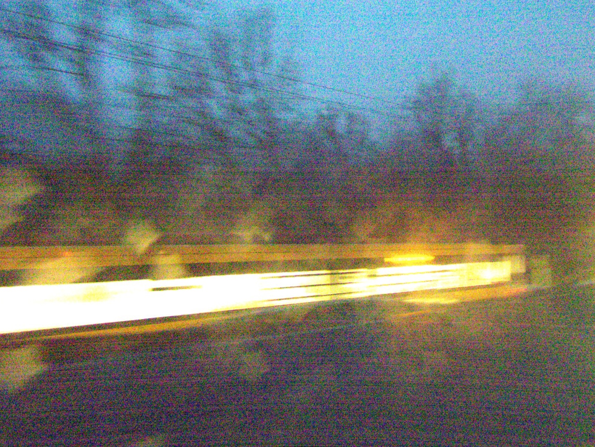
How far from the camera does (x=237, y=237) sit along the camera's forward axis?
38.5ft

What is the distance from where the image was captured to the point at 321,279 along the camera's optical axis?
10.5 m

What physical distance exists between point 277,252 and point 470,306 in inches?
260

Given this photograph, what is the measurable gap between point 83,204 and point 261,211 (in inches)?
504

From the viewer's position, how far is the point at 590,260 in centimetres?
1165

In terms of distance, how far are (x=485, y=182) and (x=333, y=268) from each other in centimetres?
3362

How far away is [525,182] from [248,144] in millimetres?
27011

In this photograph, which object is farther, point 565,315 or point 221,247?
point 221,247

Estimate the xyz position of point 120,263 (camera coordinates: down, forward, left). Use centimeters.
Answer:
(105, 1003, 474)

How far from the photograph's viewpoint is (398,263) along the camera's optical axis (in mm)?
14714

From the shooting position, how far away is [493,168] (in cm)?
3845

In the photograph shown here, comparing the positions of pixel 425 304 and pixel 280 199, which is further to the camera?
pixel 280 199

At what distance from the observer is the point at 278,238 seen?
1510 centimetres

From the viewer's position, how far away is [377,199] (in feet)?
112

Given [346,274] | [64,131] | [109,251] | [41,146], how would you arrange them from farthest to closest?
[41,146] > [64,131] > [346,274] > [109,251]

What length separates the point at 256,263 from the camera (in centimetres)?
1186

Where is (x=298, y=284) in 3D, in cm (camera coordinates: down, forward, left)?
(166, 1035, -5)

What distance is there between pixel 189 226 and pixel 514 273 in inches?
401

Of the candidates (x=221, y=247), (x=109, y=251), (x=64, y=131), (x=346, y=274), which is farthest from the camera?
(x=64, y=131)

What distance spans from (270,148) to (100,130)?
16.1 meters

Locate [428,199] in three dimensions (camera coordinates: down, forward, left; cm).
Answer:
(-203, 3171, -1155)

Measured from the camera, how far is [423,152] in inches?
1308

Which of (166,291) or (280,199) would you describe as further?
(280,199)
